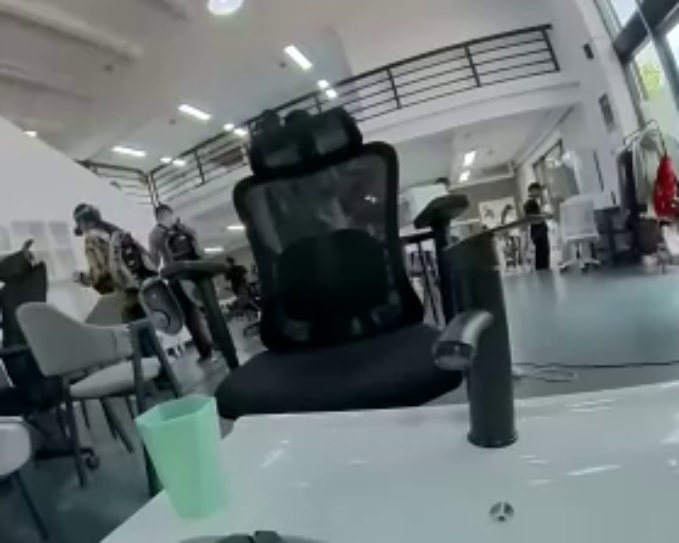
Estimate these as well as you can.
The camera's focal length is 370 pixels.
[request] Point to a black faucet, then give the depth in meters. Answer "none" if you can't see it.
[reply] (490, 368), 0.30 metres
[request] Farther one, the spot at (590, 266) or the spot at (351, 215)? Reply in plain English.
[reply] The spot at (590, 266) sits farther back.
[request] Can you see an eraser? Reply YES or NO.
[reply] NO
